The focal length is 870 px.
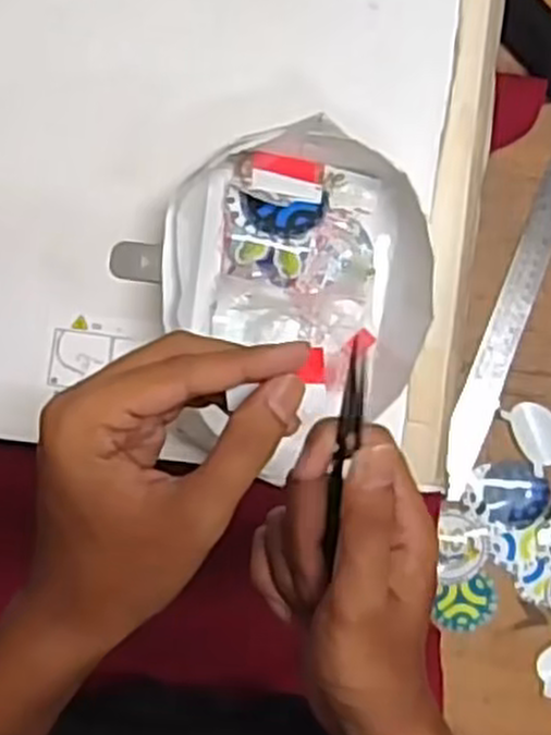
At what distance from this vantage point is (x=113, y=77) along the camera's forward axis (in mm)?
559

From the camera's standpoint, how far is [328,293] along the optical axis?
546 mm

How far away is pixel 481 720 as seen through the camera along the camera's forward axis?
70.9cm

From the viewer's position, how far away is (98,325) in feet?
1.78

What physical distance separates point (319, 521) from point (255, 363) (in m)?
0.09

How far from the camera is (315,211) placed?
0.54m

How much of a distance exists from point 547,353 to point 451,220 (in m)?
0.22

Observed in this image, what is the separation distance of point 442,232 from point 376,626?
294 millimetres

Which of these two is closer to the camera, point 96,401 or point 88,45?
point 96,401

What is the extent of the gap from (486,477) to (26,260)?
15.99 inches

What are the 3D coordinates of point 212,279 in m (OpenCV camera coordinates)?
(-0.039, -0.054, 0.539)

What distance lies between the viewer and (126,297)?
54.6cm

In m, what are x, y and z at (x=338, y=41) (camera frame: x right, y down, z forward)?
(0.039, -0.208, 0.565)

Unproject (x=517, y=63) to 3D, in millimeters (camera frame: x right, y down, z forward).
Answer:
(199, -251, 743)

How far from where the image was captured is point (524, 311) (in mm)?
737

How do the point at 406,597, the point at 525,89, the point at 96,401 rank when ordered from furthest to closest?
the point at 525,89 > the point at 406,597 > the point at 96,401

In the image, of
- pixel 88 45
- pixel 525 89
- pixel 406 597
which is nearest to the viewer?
pixel 406 597

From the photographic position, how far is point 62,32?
557 millimetres

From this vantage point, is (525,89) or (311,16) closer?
(311,16)

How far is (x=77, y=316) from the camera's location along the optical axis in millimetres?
541

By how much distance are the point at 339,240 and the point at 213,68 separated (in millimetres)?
140

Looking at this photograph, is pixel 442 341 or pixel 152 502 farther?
pixel 442 341
